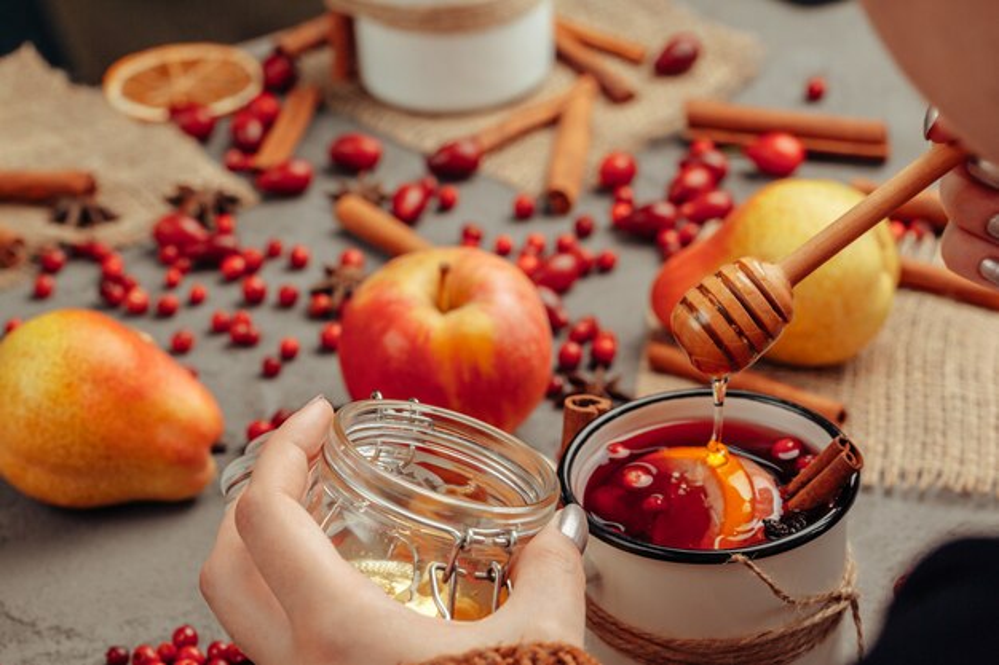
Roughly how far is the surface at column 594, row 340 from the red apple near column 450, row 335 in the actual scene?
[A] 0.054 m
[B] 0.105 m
[B]
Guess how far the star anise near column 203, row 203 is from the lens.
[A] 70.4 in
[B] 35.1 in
[B]
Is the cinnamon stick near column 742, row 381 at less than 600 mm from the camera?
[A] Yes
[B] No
[B]
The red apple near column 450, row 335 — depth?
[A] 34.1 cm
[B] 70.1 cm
[B]
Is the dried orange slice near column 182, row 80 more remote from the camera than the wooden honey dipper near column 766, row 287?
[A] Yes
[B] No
[A]
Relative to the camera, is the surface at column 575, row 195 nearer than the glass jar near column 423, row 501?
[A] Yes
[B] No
[B]
